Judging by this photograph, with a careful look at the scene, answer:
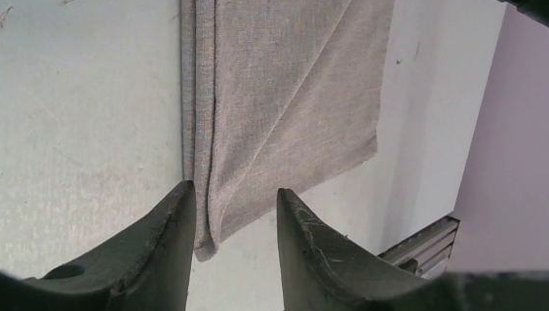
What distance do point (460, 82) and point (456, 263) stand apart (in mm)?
428

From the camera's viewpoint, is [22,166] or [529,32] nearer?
[22,166]

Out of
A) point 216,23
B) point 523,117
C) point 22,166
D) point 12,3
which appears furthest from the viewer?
point 523,117

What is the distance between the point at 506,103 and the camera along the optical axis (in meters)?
0.771

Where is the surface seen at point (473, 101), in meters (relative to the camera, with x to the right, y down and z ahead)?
(0.325, -0.089, 0.714)

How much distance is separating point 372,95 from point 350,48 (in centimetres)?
7.3

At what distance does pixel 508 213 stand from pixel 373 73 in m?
0.528

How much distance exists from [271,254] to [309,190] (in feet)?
0.227

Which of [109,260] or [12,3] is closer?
[109,260]

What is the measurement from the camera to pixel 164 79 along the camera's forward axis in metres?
0.237

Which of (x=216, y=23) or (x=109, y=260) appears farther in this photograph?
(x=216, y=23)

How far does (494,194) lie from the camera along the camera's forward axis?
2.637 feet

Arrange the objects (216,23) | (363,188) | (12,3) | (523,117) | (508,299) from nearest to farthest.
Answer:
(508,299) → (12,3) → (216,23) → (363,188) → (523,117)

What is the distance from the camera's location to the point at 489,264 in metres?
0.839

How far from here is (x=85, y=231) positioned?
22.4 cm

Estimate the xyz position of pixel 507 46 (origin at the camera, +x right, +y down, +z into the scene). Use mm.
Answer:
(403, -190, 757)

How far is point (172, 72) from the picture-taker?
0.241 meters

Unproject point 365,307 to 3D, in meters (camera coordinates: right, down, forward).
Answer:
(0.010, 0.016, 0.046)

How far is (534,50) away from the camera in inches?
28.84

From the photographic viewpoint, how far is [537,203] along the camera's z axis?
0.763m

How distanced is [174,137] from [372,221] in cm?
34.2

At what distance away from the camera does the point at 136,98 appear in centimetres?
22.7

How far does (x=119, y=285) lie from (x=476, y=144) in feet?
2.787
